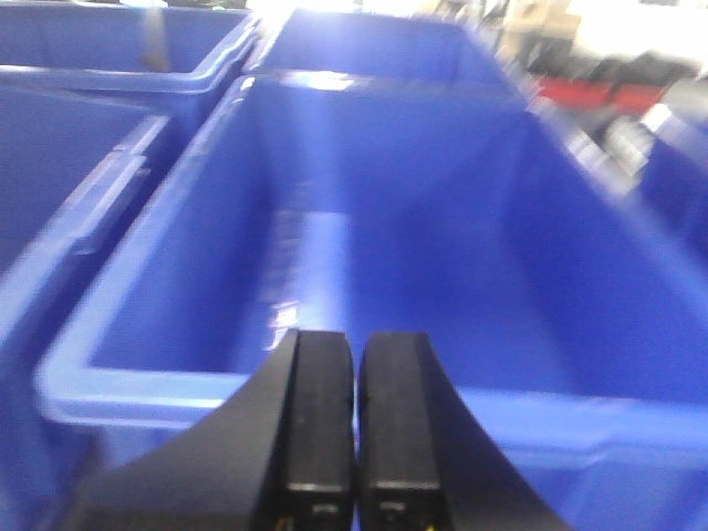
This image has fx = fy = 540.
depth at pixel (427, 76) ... 101 cm
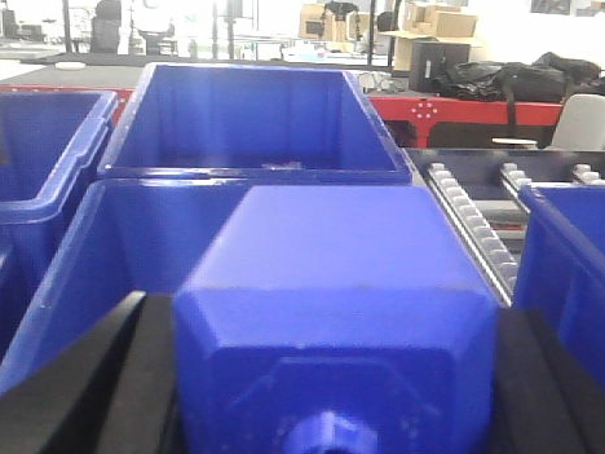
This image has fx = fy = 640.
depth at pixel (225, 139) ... 107 cm
